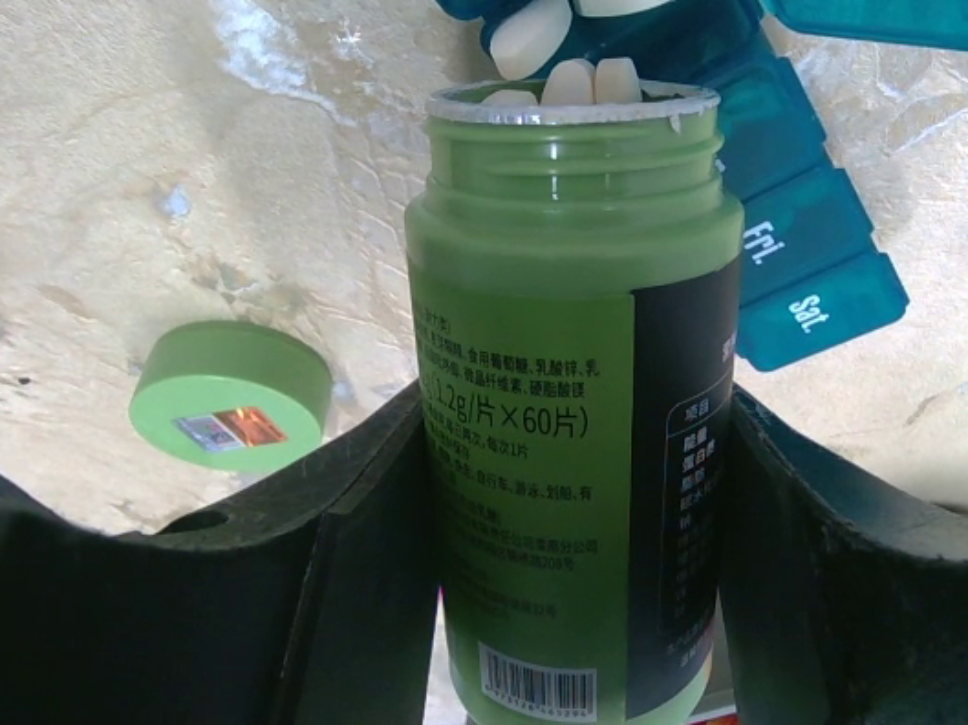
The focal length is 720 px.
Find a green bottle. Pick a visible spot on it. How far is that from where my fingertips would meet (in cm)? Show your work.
Where the fingertips would meet: pixel (580, 383), depth ≈ 14.9 cm
Green bottle: pixel (575, 231), depth ≈ 8.4 cm
Forward = object depth - fingertip depth = 8.4 - 14.9 = -6.5 cm
Right of the fingertips ≈ 0.0 cm
Down from the fingertips ≈ -2.5 cm
Straight-line distance = √(forward² + right² + down²) = √((-6.5)² + 0.0² + (-2.5)²) = 7.0 cm
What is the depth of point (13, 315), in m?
0.18
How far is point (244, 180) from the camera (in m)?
0.15
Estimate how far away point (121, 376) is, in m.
0.20
